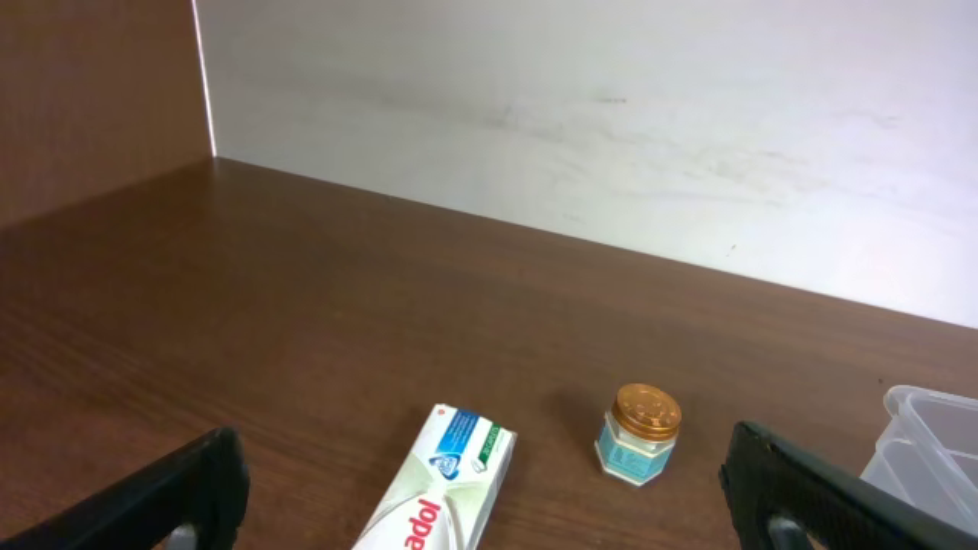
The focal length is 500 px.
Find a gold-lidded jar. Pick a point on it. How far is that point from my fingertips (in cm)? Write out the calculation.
Where the fingertips would meet: at (486, 452), depth ≈ 9.5 cm
Gold-lidded jar: at (644, 417), depth ≈ 28.8 cm
Forward = object depth - fingertip depth = 28.8 - 9.5 = 19.3 cm
Right of the fingertips ≈ 9.0 cm
Down from the fingertips ≈ 4.9 cm
Total distance = √(forward² + right² + down²) = √(19.3² + 9.0² + 4.9²) = 21.9 cm
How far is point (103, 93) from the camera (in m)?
0.53
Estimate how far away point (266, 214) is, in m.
0.56
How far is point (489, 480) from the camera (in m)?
0.26
